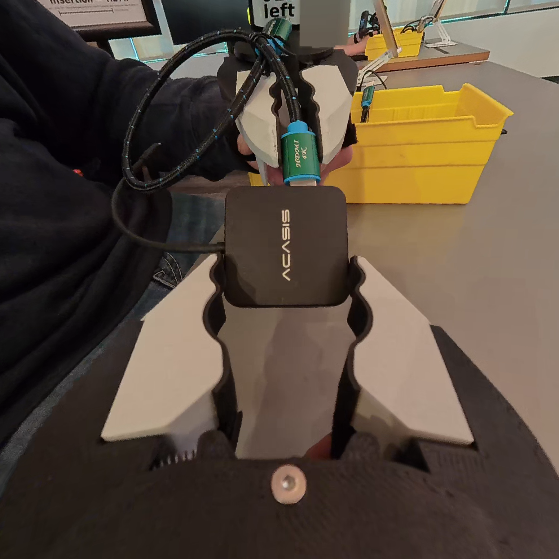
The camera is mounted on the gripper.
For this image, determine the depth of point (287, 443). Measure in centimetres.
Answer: Looks like 17.2 cm.
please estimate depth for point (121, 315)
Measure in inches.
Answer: Roughly 11.8 in.
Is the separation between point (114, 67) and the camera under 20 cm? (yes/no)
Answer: no
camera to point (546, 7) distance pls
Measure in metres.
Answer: About 3.493 m.
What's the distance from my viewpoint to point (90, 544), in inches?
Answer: About 1.7 in.
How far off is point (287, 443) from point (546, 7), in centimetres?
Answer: Just about 574.0 cm.
